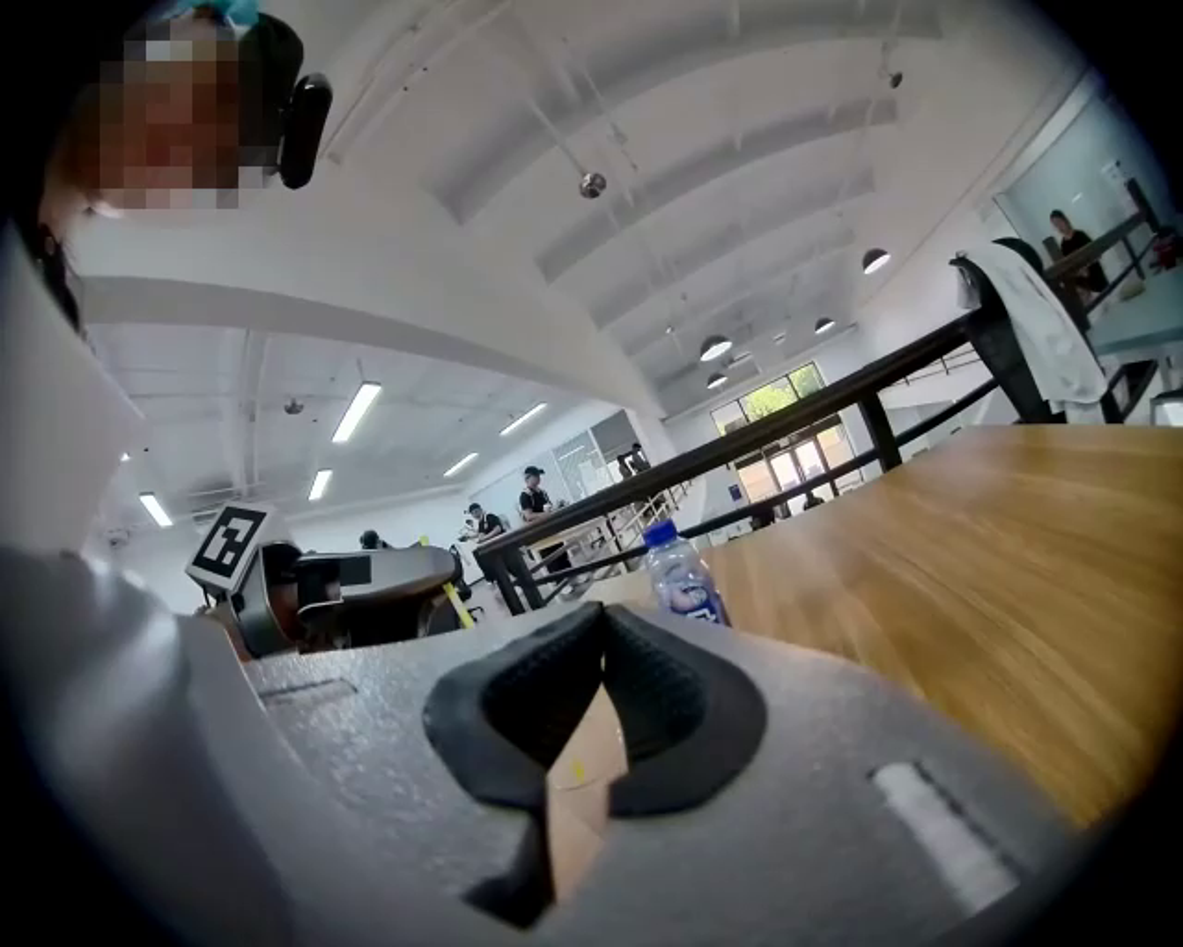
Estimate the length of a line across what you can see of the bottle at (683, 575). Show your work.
Physical size ~ 6.5 cm
Opposite edges: (652, 589), (707, 566)
Size in pixels = sqrt((707 - 652)**2 + (589 - 566)**2) = 60 px
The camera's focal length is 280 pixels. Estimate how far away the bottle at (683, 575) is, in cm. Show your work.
Depth = focal length * physical size / size in pixels = 280 * 6.5 / 60 = 30.3 cm
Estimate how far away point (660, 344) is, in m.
5.733
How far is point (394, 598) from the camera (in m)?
0.137
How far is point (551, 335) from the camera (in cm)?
276.5
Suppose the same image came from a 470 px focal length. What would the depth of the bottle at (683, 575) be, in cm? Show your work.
Depth = focal length * physical size / size in pixels = 470 * 6.5 / 60 = 50.9 cm
